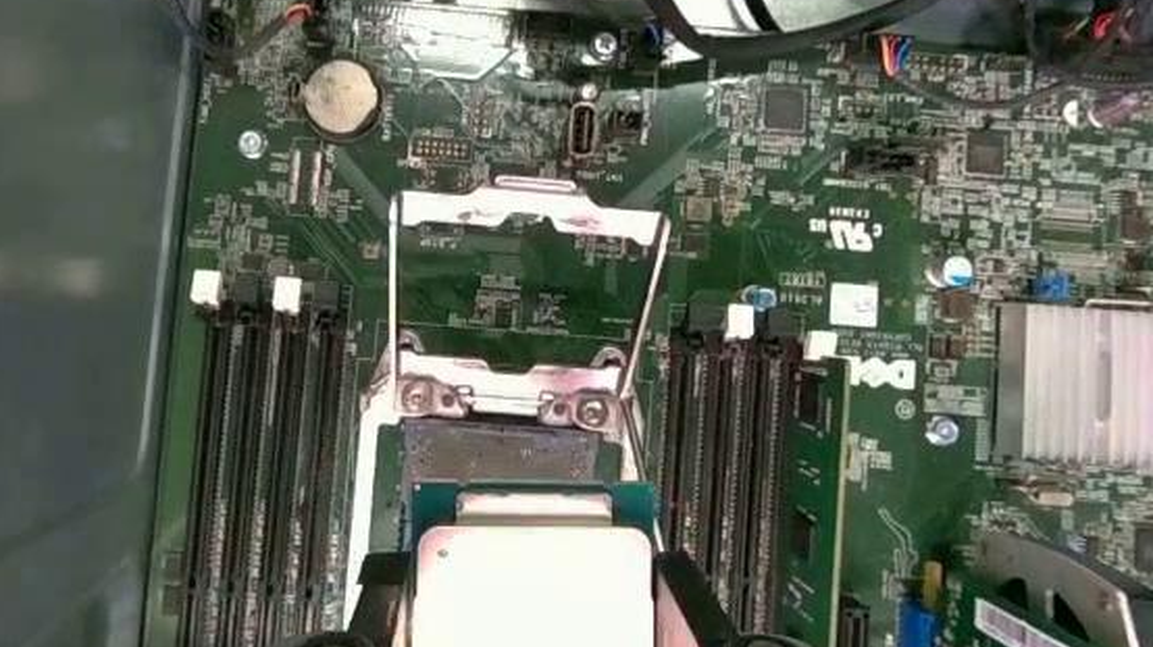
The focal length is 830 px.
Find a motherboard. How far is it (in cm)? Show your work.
Pixel: (744, 288)
Edge pixels: (173, 334), (1136, 347)
Apparent span = √((1136 - 173)² + (347 - 334)²) = 963 px
Real span ≈ 25.8 cm
Depth = focal length · real span / apparent span = 830 · 25.8 / 963 = 22.2 cm
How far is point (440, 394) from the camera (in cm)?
21.7
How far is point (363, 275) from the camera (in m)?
0.23
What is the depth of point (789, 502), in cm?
21.4
